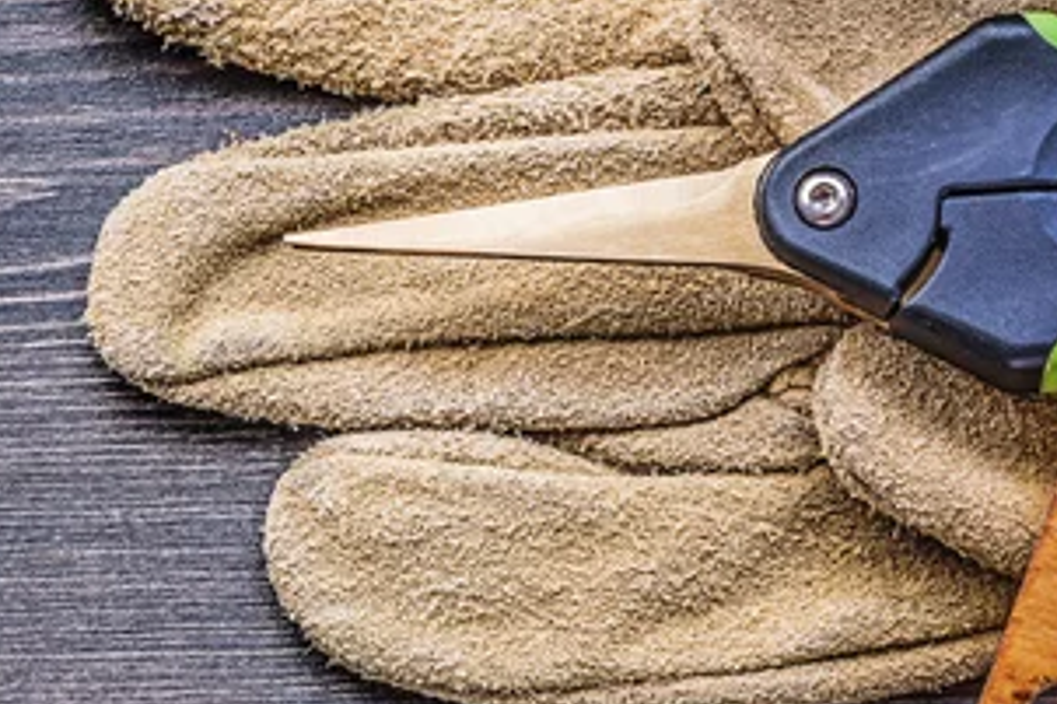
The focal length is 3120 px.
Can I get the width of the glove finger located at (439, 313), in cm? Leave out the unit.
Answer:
3
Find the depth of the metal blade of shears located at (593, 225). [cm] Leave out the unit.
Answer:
32
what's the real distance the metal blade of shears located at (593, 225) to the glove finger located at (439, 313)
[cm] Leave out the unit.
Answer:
2
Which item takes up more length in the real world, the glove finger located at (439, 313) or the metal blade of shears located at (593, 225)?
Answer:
glove finger
